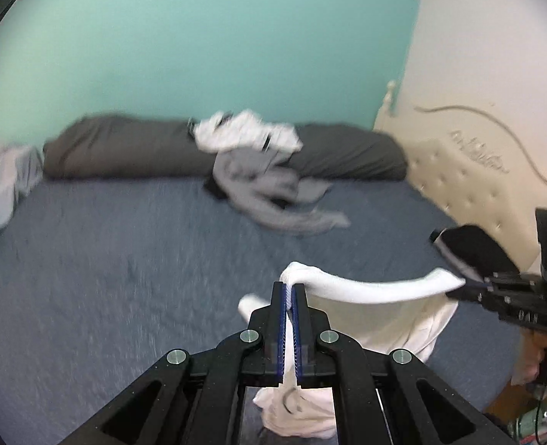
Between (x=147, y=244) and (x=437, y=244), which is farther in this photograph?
(x=437, y=244)

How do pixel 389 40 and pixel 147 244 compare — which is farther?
pixel 389 40

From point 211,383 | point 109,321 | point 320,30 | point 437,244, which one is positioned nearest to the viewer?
point 211,383

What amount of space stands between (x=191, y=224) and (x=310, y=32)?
102.2 cm

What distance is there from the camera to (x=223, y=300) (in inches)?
18.30

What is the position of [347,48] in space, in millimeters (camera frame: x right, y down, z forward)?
(370, -903, 932)

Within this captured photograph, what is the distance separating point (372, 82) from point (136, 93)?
48.17 inches

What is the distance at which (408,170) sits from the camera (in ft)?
3.658

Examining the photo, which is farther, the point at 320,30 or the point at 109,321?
the point at 320,30

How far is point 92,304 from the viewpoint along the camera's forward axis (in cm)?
36.3

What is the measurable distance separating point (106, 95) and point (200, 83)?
1.467 ft

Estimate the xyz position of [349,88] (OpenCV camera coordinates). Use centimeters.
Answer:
(40.0, -72.6, 108.6)

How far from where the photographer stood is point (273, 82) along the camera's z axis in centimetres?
98.2

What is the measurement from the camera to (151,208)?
66.2 centimetres

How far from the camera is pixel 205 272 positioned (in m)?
0.514

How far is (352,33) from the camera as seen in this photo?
875mm

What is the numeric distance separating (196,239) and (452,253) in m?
0.825

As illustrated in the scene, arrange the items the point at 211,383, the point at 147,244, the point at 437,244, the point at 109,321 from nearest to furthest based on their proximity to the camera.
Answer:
the point at 211,383 < the point at 109,321 < the point at 147,244 < the point at 437,244

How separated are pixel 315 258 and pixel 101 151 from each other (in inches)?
32.85

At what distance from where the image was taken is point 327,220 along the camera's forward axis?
77.1 centimetres

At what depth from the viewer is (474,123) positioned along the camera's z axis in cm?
70.9

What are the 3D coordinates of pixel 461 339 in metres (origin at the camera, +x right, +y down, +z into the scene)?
(0.485, 0.307, 0.411)

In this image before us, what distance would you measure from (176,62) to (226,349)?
1.112m
